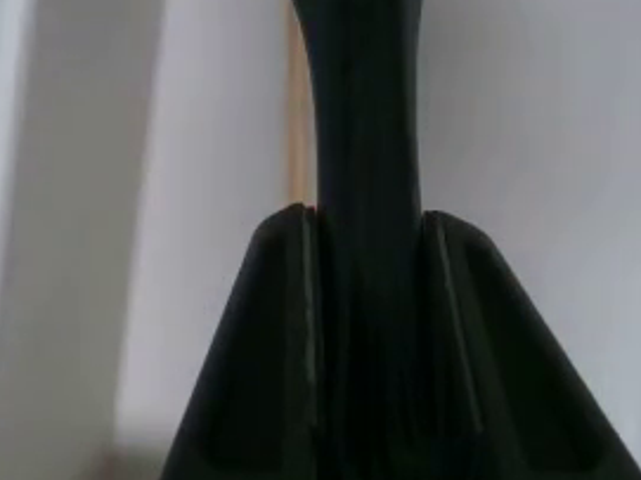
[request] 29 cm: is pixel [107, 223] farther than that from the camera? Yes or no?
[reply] yes
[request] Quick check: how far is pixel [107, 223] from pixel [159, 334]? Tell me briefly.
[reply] Close to 7.2 cm.
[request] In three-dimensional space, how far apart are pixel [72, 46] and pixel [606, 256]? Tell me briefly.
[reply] About 28.0 cm, straight-line.
